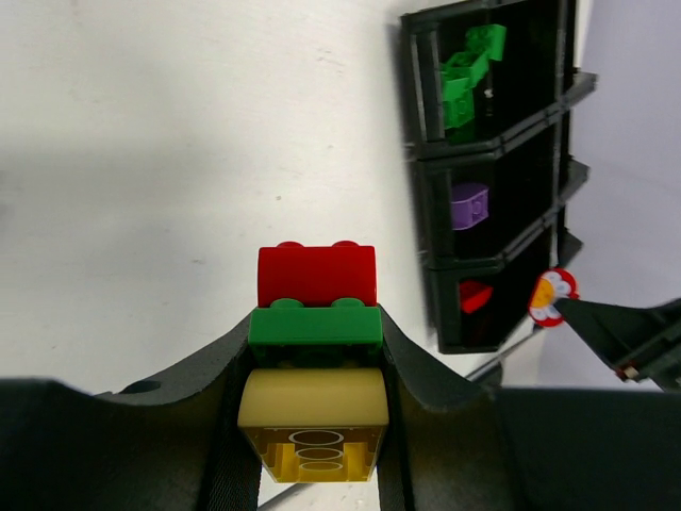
The scene depth at the spot at x=84, y=103 is 22 cm.
The depth of the spot at x=657, y=111 is 64 cm.
The z-distance from the camera to the spot at x=422, y=326 is 51 cm.
Along the optical axis, the spot at x=567, y=248 lies beyond the spot at x=234, y=459 by 54 cm.
The camera sees the spot at x=179, y=243 at a depth of 27 cm.
Looking through the camera, the spot at x=599, y=122 is about 69 cm away.
The distance of the spot at x=84, y=103 from the spot at x=657, y=111 is about 77 cm.
Measured in 3D, the distance from the spot at x=599, y=122 to the spot at x=179, y=243 is 72 cm.
